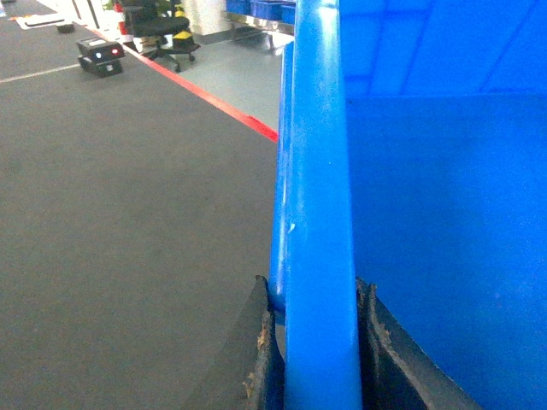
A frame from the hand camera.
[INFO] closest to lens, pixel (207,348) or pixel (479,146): pixel (479,146)
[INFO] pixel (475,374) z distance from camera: 21 cm
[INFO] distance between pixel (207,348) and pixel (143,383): 7 cm
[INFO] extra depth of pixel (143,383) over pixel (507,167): 7 cm
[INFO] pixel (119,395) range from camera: 33 cm
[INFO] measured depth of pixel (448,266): 24 cm
